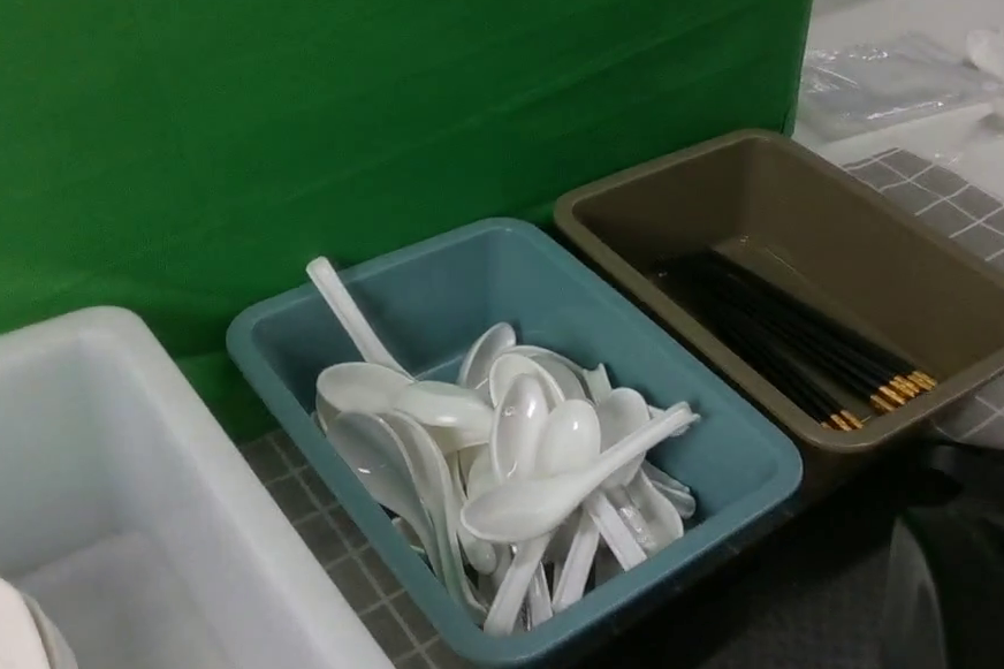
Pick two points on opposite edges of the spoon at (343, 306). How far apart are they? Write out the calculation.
Real size: about 8.1 cm
Edges: (311, 261), (385, 365)
Size in the image = sqrt((385 - 311)^2 + (365 - 261)^2) = 128 px
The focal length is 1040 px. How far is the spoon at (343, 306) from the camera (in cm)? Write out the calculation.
Depth = focal length * real size / size in the image = 1040 * 8.1 / 128 = 65.8 cm
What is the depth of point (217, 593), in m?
0.533
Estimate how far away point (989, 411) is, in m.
0.751
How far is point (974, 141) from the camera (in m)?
1.047
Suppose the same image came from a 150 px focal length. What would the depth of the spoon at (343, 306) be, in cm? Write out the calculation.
Depth = focal length * real size / size in the image = 150 * 8.1 / 128 = 9.5 cm
